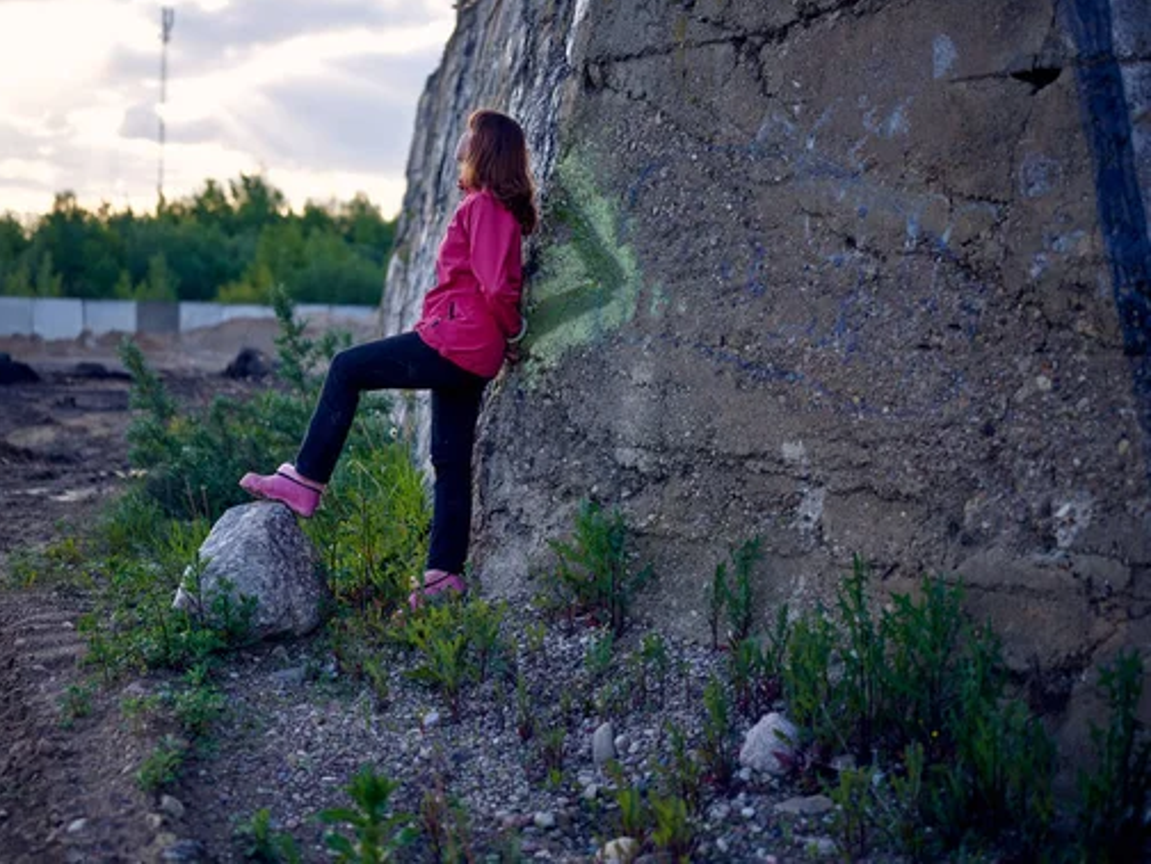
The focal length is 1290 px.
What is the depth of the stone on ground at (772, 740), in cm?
353.7
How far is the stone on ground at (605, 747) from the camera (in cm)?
376.0
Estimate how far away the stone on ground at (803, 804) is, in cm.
333.8
